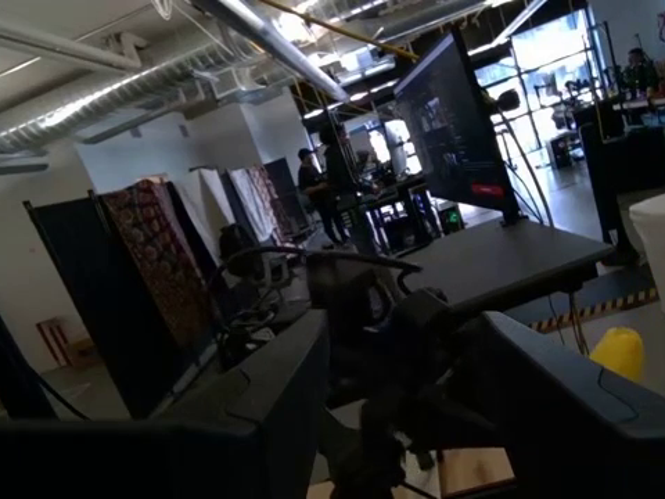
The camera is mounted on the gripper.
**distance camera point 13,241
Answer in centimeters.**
About 508.3 centimeters.

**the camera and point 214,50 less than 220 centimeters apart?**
No.

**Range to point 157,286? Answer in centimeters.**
About 371.2 centimeters.

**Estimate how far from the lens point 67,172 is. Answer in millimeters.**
About 5079 millimeters.

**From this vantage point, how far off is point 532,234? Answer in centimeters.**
About 116.4 centimeters.

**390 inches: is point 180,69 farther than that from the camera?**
No.

